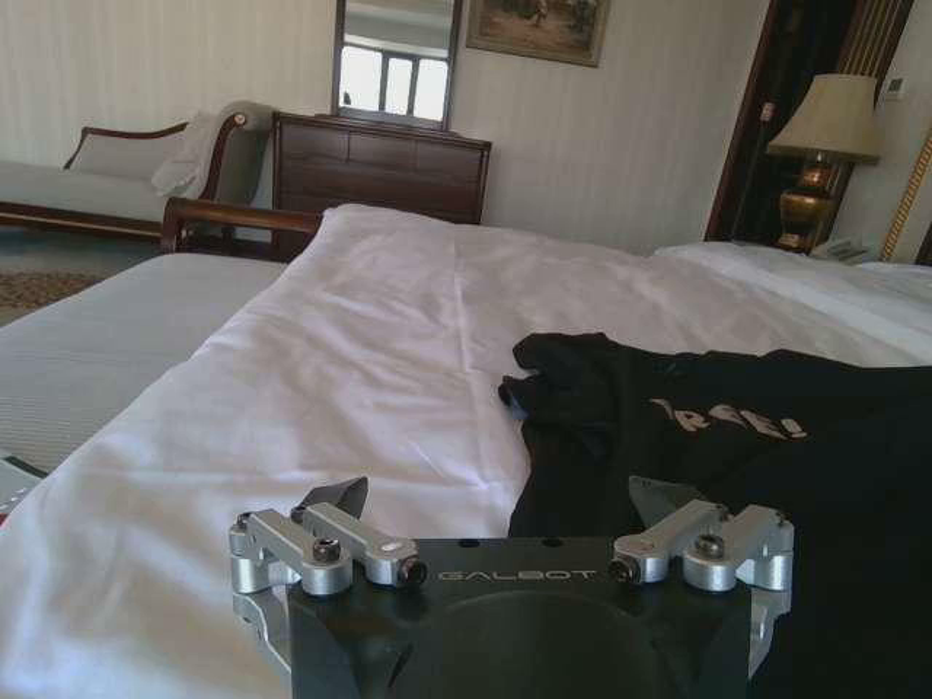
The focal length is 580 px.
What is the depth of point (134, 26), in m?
3.189
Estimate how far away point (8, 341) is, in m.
0.940
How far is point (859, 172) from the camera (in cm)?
252.1
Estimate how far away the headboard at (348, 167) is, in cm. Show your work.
Real size ≈ 113.9 cm
Edges: (273, 159), (485, 182)
Apparent size = √((485 − 273)² + (182 − 159)²) = 213 px
Distance from the camera = focal length × real size / apparent size = 580 × 113.9 / 213 = 310.2 cm
